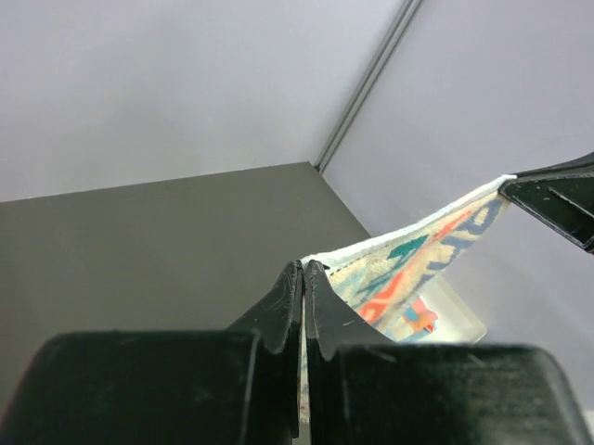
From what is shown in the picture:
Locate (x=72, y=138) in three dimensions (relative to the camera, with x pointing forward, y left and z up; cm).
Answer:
(64.0, 40.8, 15.1)

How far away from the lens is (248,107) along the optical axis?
826 millimetres

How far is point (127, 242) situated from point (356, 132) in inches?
26.89

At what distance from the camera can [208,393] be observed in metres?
0.03

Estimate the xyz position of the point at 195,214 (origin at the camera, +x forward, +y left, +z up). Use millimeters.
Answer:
(811, 238, 19)

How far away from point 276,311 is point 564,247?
829 millimetres

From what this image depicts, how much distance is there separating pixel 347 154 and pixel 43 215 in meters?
0.78

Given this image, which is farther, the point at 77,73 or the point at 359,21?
the point at 359,21

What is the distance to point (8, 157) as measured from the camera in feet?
1.97

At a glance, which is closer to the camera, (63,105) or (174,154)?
(63,105)

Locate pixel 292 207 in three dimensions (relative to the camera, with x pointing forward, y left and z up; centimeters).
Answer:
(95.8, 2.4, 4.2)

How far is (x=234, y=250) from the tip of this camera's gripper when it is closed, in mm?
657

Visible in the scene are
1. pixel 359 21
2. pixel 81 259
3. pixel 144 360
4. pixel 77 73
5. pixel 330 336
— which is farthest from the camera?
pixel 359 21

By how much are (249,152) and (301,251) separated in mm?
298

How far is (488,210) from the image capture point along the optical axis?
0.29 m

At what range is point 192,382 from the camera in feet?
0.10

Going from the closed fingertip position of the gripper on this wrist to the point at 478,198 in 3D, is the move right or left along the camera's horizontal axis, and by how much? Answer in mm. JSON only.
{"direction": "right", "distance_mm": 134}

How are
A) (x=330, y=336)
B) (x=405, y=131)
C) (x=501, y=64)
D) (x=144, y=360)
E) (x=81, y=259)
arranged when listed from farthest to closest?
(x=405, y=131) > (x=501, y=64) > (x=81, y=259) > (x=330, y=336) > (x=144, y=360)

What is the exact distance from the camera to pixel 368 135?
40.52 inches

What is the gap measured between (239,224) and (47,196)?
1.260ft

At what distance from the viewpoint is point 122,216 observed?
2.403 feet

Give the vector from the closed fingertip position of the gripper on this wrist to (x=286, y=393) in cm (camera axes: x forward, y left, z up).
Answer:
(-9.2, 0.3, -0.8)

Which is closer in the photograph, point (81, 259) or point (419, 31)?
point (81, 259)

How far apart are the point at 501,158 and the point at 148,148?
29.54 inches

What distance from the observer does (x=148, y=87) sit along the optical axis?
0.65 m

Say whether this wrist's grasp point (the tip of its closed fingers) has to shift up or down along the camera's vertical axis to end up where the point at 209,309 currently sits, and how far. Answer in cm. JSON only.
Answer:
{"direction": "down", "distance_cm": 14.2}

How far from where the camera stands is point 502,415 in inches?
1.16
